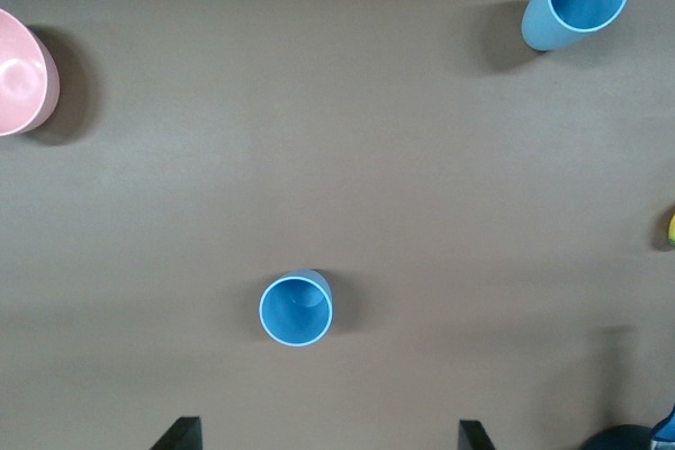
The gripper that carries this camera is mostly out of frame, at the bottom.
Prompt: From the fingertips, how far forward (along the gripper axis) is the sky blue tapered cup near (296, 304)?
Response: 40.4 cm along the approach axis.

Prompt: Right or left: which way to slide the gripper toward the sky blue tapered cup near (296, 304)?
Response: I'm going with left.

